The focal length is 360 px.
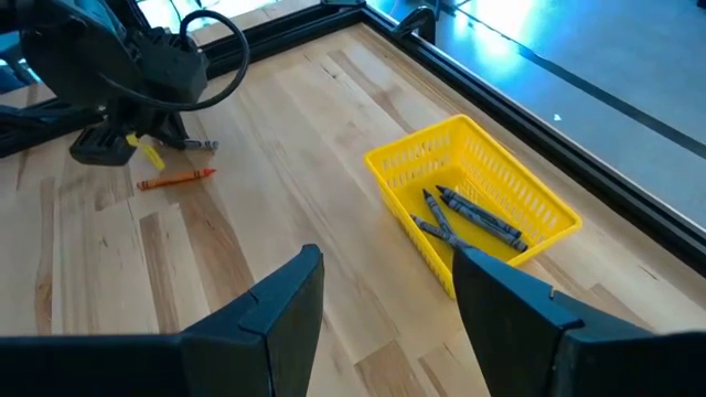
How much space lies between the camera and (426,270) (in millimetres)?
316

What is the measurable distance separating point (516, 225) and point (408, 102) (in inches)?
8.59

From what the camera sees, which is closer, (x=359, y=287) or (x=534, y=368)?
(x=534, y=368)

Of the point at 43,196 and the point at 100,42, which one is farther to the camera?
the point at 43,196

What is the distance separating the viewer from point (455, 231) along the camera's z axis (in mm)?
334

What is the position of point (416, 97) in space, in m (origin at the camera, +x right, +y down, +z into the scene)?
(0.074, -0.132, 0.467)

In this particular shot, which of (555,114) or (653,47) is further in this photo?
(653,47)

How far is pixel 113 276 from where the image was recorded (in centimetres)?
34.5

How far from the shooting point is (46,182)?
0.437 m

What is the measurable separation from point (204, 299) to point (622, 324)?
325 millimetres

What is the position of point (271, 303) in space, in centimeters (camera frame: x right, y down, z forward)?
(-1.7, 2.0, 6.7)

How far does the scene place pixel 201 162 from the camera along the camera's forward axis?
0.432m

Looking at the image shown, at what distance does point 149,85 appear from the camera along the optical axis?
317 mm

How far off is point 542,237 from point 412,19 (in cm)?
38.4

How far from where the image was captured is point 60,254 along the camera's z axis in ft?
1.205

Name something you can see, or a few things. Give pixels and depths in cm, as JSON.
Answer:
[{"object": "yellow bin", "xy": [474, 199], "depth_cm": 35.3}]

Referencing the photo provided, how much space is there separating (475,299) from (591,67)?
227.7cm

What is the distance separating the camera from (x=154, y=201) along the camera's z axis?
1.312ft
